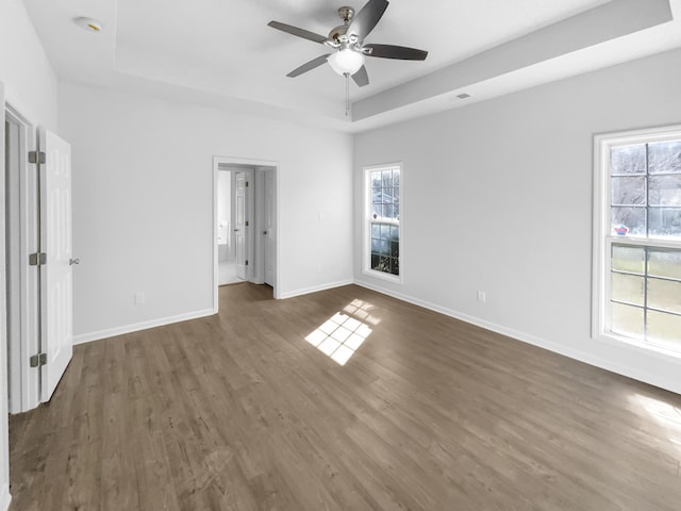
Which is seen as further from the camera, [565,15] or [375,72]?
[375,72]

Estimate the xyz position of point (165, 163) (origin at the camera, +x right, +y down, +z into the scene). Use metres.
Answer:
(-2.06, -1.08, 3.97)

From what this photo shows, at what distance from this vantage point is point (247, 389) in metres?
2.68

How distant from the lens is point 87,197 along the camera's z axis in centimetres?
354

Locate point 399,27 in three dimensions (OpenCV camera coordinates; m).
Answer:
(0.50, -1.94, 2.87)

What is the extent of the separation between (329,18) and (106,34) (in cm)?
168

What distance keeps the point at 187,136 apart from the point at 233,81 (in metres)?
0.88

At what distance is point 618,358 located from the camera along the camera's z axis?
117 inches

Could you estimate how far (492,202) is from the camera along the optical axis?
390 cm

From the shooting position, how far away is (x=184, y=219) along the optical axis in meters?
4.17

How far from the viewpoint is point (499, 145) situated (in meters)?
3.76

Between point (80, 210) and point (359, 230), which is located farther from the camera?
point (359, 230)

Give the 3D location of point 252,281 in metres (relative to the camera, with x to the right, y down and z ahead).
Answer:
(-1.65, 0.49, 6.34)

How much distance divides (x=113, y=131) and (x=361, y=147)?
3529 mm

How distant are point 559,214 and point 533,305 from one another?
965 millimetres

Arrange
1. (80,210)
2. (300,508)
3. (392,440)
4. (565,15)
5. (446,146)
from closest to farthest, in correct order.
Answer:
(300,508)
(392,440)
(565,15)
(80,210)
(446,146)

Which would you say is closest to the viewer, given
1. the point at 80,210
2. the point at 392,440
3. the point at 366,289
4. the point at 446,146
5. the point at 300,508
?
the point at 300,508

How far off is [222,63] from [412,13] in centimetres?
203

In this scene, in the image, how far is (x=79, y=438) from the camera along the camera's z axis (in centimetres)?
210

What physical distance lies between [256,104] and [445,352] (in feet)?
11.7

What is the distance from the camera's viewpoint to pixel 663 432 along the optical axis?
2.19 meters

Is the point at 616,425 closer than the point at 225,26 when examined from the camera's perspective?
Yes

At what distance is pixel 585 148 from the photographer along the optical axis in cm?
309
